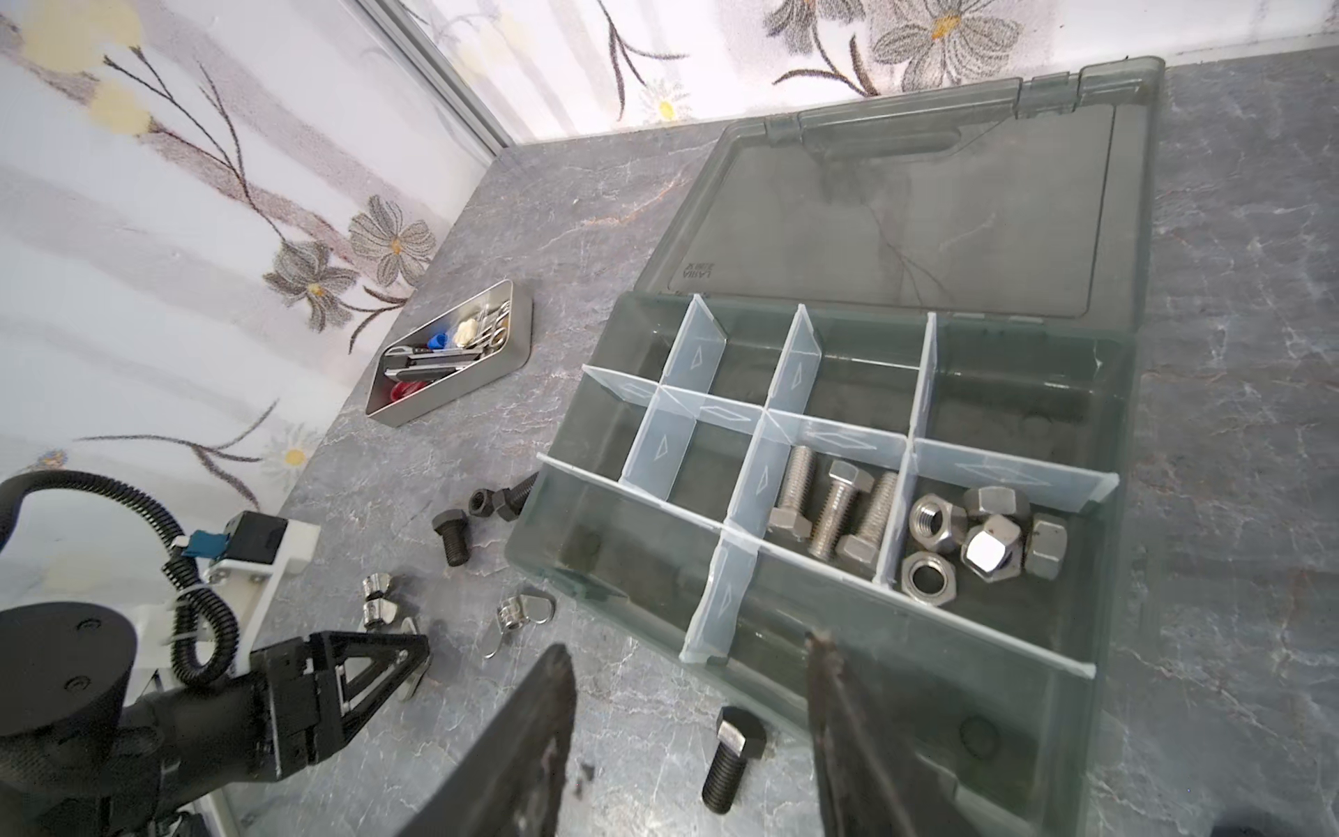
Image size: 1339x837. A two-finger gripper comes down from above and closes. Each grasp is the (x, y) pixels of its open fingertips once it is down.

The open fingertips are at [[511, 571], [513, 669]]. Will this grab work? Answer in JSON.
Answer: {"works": true}

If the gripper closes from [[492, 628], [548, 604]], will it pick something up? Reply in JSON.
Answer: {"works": false, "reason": "slips"}

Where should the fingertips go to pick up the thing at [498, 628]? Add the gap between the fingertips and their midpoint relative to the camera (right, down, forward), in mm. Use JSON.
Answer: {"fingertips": [[518, 585], [520, 646]], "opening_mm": 39, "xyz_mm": [-120, 143, 339]}

